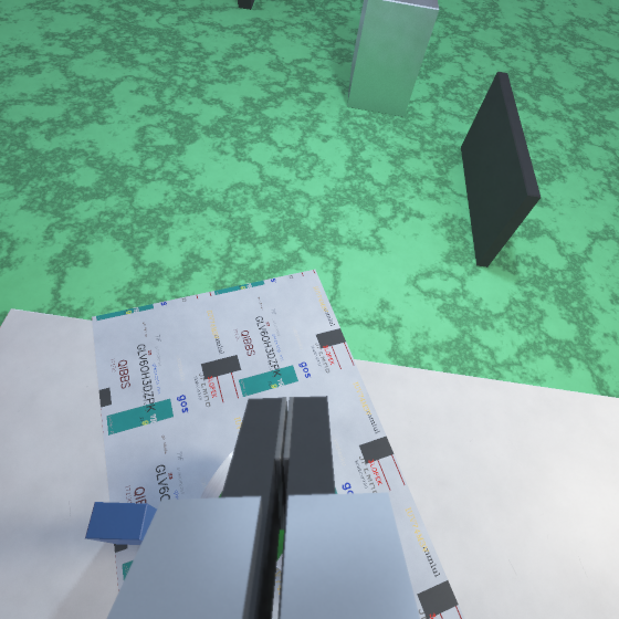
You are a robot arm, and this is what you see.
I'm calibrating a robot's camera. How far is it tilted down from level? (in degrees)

58 degrees.

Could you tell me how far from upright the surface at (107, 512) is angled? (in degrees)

90 degrees.

